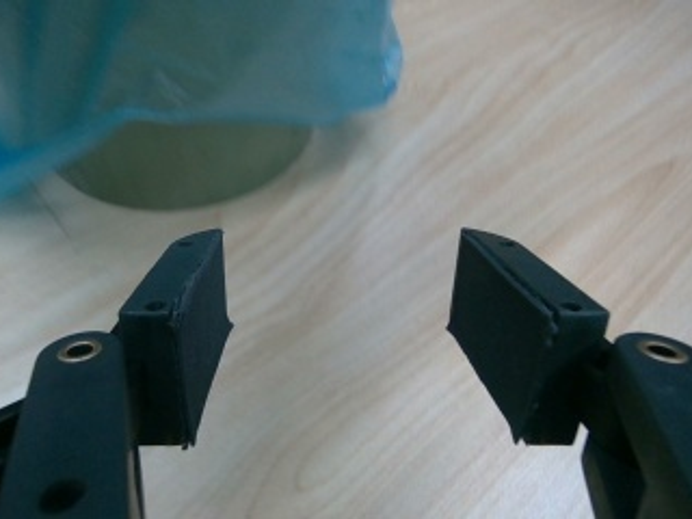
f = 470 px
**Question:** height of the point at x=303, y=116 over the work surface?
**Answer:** ~1.7 inches

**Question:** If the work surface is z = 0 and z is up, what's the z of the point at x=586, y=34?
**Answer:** ~0.0 inches

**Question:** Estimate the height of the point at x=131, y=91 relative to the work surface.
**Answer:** ~2.9 inches

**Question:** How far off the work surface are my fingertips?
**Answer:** ~3.5 inches

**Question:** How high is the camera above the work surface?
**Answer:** ~7.3 inches

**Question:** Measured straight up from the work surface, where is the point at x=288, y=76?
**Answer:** ~2.6 inches

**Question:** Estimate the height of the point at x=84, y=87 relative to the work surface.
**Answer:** ~2.9 inches

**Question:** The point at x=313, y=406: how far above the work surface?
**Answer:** ~0.0 inches

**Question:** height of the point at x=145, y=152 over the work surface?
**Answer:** ~1.5 inches

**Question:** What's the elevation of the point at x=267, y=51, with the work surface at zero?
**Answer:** ~3.2 inches

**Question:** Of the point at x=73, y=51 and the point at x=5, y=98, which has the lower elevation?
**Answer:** the point at x=5, y=98

